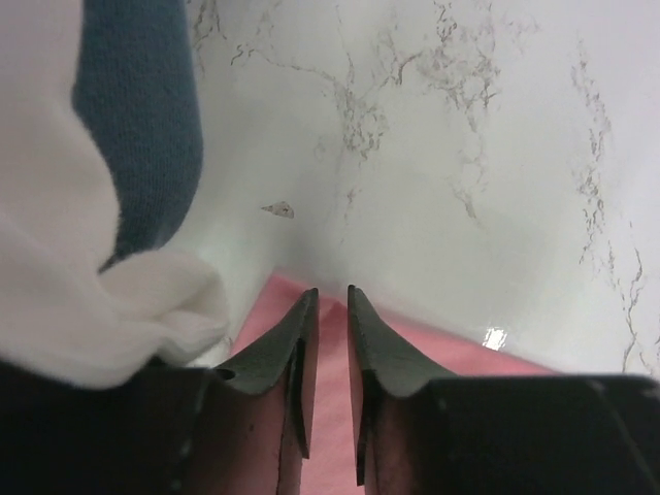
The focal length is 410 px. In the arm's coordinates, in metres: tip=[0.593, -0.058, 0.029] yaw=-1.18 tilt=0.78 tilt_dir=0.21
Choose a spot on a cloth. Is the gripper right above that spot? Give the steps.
Cloth: pixel (328, 471)
Where the gripper would land: (327, 293)
Offset right in the picture ≈ 0.001 m
Offset up in the picture ≈ -0.079 m
Picture right, in the arm's axes = (cos(yaw), sin(yaw)) = (cos(-1.18), sin(-1.18)) = (0.381, -0.925)
Picture up, in the arm's axes = (-sin(yaw), cos(yaw)) = (0.925, 0.381)
Move = offset right × picture right + offset up × picture up = 0.001 × (0.381, -0.925) + (-0.079) × (0.925, 0.381) = (-0.073, -0.031) m
Target = tip + move = (0.593, -0.058) + (-0.073, -0.031) = (0.520, -0.089) m
Distance to move = √((-0.073)² + (-0.031)²) = 0.079 m
Lined up (within 0.02 m)? 0.079 ≥ 0.02, so no
